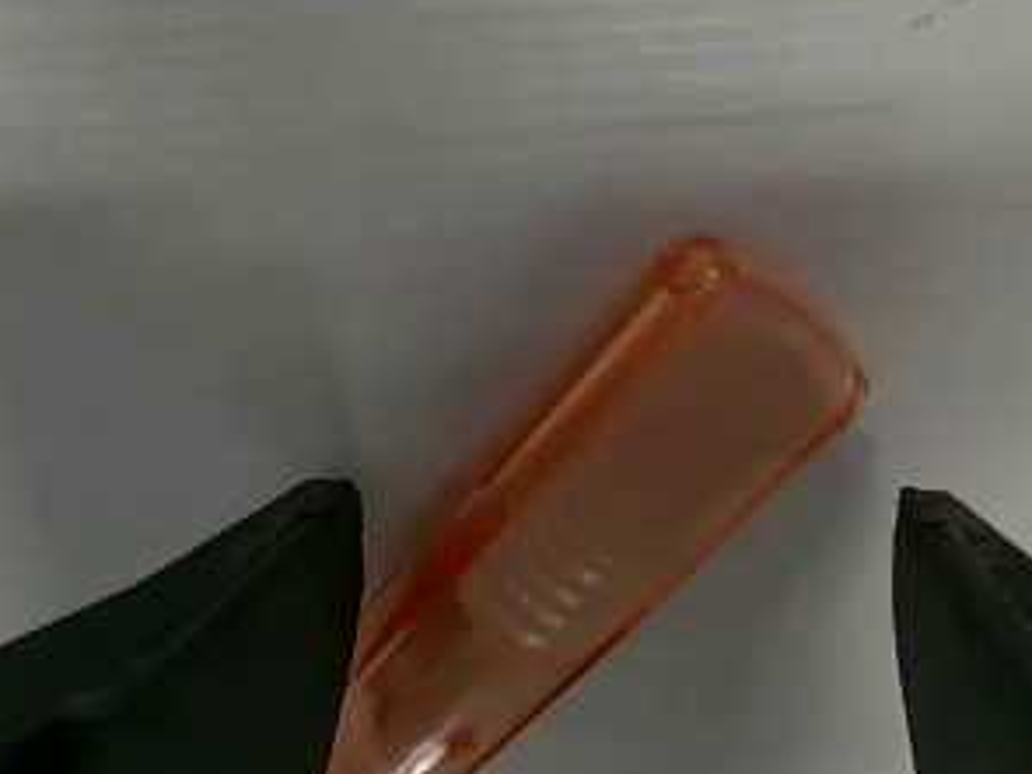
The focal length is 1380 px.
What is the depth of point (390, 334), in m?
0.142
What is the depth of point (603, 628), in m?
0.151
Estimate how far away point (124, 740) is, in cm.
8.9
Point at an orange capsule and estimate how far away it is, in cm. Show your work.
Position in the image: (715, 383)
Edges: (470, 469), (629, 628)
Size in pixels = √((629 − 470)² + (628 − 469)²) = 225 px
Actual size ≈ 2.4 cm
Depth = focal length × actual size / size in pixels = 1380 × 2.4 / 225 = 14.7 cm
